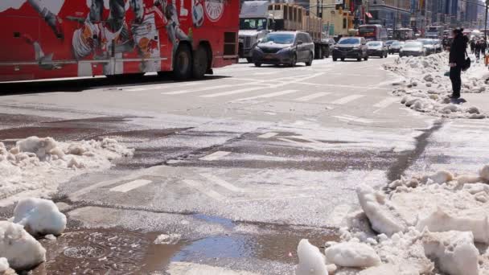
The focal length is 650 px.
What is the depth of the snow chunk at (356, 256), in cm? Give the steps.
Endpoints: (324, 253), (378, 255)
Physical size ≈ 32.5 cm
Apparent size = √((378 - 324)² + (255 - 253)²) = 54 px
Distance = focal length × physical size / apparent size = 650 × 32.5 / 54 = 391.2 cm
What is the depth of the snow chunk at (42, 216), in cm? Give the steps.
Endpoints: (11, 218), (67, 218)
Physical size ≈ 39.0 cm
Apparent size = 67 - 11 = 56 px
Distance = focal length × physical size / apparent size = 650 × 39.0 / 56 = 452.7 cm
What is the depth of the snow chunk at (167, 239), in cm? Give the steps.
Endpoints: (154, 239), (180, 238)
Physical size ≈ 18.5 cm
Apparent size = √((180 - 154)² + (239 - 238)²) = 26 px
Distance = focal length × physical size / apparent size = 650 × 18.5 / 26 = 462.5 cm
